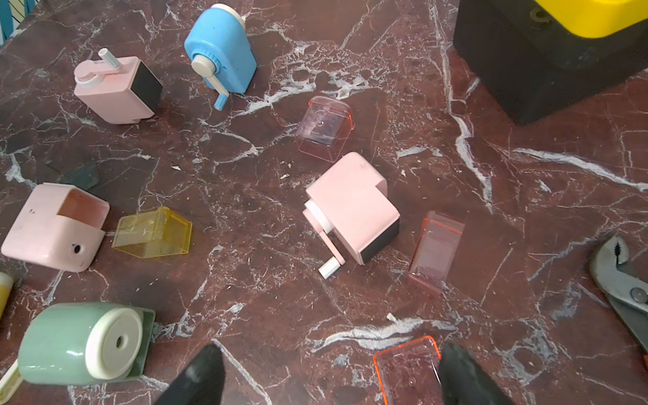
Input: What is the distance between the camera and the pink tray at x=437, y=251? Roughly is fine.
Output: 26 cm
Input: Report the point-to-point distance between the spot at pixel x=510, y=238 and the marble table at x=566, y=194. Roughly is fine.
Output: 7 cm
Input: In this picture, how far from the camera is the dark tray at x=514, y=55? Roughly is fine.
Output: 29 cm
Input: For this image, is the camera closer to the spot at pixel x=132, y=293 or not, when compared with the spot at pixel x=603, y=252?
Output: No
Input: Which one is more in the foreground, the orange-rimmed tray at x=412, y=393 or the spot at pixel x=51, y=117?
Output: The orange-rimmed tray at x=412, y=393
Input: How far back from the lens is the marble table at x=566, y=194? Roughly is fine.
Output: 30 cm
